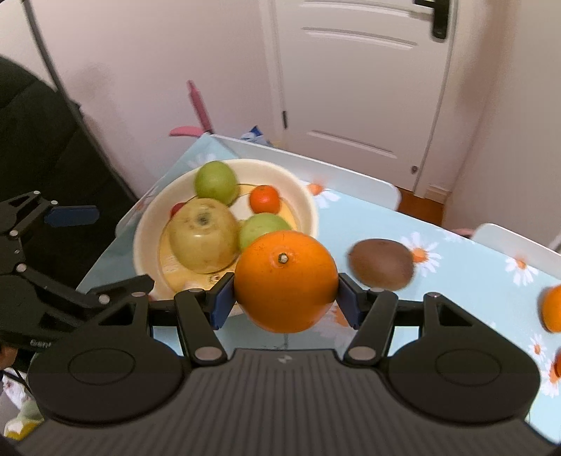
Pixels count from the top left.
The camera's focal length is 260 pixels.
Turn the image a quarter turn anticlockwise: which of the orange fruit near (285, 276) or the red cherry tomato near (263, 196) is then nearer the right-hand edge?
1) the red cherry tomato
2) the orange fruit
2)
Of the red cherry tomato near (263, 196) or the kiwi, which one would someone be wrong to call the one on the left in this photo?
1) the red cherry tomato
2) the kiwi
2)
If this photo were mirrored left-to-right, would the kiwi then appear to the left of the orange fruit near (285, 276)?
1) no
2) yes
2)
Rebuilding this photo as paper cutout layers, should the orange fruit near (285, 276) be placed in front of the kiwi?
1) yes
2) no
1)
